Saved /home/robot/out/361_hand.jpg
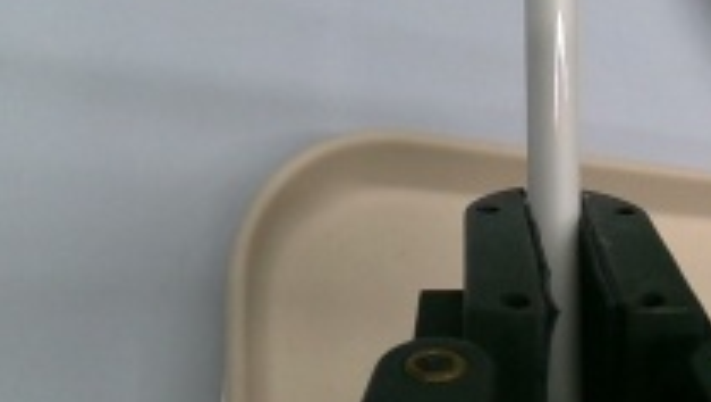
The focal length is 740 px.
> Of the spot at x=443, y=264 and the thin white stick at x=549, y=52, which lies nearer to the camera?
the thin white stick at x=549, y=52
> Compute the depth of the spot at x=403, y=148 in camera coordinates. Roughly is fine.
6 inches
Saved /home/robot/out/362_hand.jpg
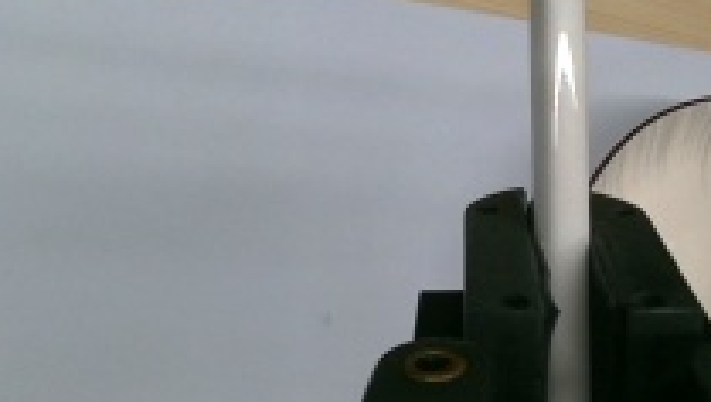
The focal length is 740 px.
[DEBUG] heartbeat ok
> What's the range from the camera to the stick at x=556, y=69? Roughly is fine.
4 inches
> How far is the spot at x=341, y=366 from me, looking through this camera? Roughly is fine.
8 inches
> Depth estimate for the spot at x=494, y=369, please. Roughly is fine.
3 inches
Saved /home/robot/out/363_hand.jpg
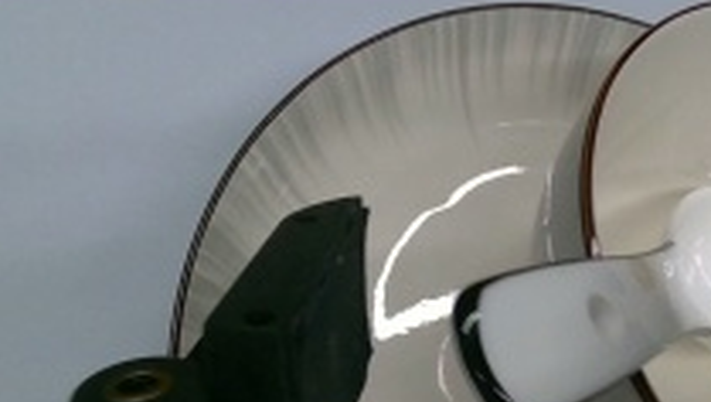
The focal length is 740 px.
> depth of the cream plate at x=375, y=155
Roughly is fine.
7 inches
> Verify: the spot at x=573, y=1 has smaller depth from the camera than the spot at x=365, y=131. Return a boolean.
false
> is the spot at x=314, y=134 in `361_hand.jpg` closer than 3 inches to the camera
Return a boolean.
false
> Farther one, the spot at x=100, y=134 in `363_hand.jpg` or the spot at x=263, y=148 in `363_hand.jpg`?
the spot at x=100, y=134 in `363_hand.jpg`
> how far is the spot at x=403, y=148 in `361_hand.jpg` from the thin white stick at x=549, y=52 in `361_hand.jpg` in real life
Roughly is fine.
2 inches
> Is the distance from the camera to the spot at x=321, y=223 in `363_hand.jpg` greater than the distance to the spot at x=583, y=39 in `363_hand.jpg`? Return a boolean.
false
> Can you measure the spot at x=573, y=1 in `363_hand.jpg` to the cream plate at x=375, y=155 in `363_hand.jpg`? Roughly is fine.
4 inches
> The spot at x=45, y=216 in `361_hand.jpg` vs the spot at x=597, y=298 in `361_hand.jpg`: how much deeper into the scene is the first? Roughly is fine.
2 inches
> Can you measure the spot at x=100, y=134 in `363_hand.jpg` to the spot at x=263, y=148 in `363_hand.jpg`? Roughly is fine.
2 inches
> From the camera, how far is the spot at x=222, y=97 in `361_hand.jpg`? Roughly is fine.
6 inches
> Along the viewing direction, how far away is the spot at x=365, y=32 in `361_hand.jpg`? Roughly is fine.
7 inches
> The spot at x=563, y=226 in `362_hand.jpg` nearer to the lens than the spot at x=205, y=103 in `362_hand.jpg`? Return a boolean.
true
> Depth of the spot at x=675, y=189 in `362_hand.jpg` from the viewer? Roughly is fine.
9 inches
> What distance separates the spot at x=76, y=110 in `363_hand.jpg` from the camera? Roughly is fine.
8 inches
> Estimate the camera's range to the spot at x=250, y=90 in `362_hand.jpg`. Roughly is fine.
9 inches
